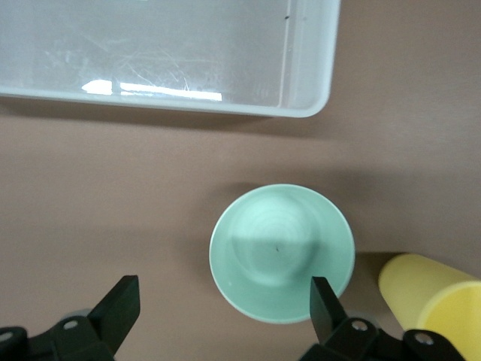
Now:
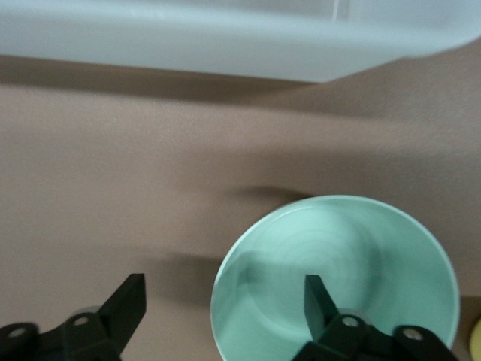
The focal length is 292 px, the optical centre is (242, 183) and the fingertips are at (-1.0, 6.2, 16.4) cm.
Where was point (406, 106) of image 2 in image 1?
[329, 131]
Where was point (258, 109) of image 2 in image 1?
[237, 133]
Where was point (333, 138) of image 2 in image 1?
[285, 151]
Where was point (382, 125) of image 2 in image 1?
[314, 142]
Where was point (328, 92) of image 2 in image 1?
[281, 122]
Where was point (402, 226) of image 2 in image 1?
[327, 208]
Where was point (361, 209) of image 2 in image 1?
[302, 195]
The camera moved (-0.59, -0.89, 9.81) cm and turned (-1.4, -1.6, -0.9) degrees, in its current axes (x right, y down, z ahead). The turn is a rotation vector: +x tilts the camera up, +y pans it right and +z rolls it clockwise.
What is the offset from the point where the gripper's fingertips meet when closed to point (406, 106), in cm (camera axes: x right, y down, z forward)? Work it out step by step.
Match in image 1: (329, 131)
Lens distortion: small
Corrected for the turn = (329, 131) rotated by (1.4, 1.6, 0.9) degrees = (339, 125)
Shift in x = 339 - 406 = -67 px
Pixels from centre = 339 - 242 = 97 px
Depth = (focal length × move right - pixels from centre × move ahead) / shift = (292 × (-0.59) - 97 × 9.81) / (-67) = (-172.28 - 951.57) / (-67) = -1123.85 / (-67) = 16.8 cm
Right of the camera ≈ 9.6 cm
Down from the camera ≈ -4.5 cm
From the fingertips = (right, down, depth) - fingertips = (9.6, -4.5, 16.8) - (-1.0, 6.2, 16.4) = (10.6, -10.7, 0.4) cm
Between the fingers? no
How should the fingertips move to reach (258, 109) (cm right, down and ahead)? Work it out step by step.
Match in image 1: (237, 133)
Lens distortion: small
Corrected for the turn = (237, 133) rotated by (1.4, 1.6, 0.9) degrees = (246, 126)
Shift in y = 126 - 109 = 17 px
Pixels from centre = 126 - 183 = -57 px
Depth = (focal length × move down - pixels from centre × move ahead) / shift = (292 × (-0.89) - (-57) × 9.81) / 17 = (-259.88 - (-559.17)) / 17 = 299.29 / 17 = 17.6 cm
Right of the camera = (x - centre x) × depth / focal length = (258 - 242) × 17.6 / 292 = 1.0 cm
Down from the camera = (y - centre y) × depth / focal length = (109 - 183) × 17.6 / 292 = -4.5 cm
From the fingertips = (right, down, depth) - fingertips = (1.0, -4.5, 17.6) - (-1.0, 6.2, 16.4) = (2.0, -10.7, 1.2) cm
Between the fingers? no
